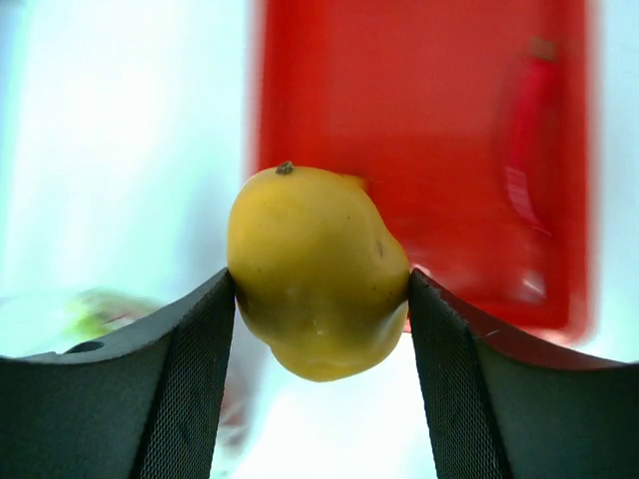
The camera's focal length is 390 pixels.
> What's the range from the camera to the spot at (598, 270)? Tell me briefly.
Maybe 336 mm.
> Which is the closer of the two, the spot at (52, 218) or the spot at (461, 345)? Tell me briefly.
Pretty sure it's the spot at (461, 345).
> The spot at (359, 307) — depth? Tell me briefly.
134 mm.
> Work out how far the spot at (203, 232) is from the camera's viewpoint. Tell me briefly.
About 504 mm from the camera.
> What's the camera depth reading for the spot at (132, 146)? Tell me briefly.
I'd estimate 556 mm.
